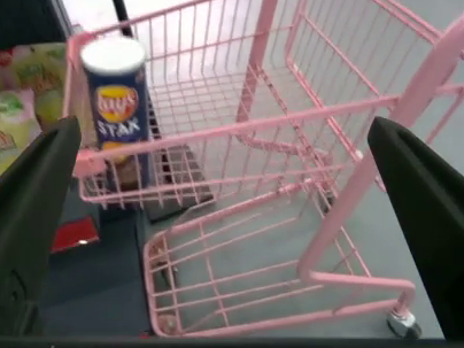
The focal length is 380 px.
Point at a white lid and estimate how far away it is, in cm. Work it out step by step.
Pixel: (111, 55)
Endpoints: (80, 56), (145, 56)
Apparent span = 145 - 80 = 65 px
True span ≈ 6.6 cm
Distance from the camera = focal length * true span / apparent span = 380 * 6.6 / 65 = 38.6 cm
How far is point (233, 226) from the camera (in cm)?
113.7
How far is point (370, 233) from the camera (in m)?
1.138
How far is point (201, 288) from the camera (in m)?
1.028
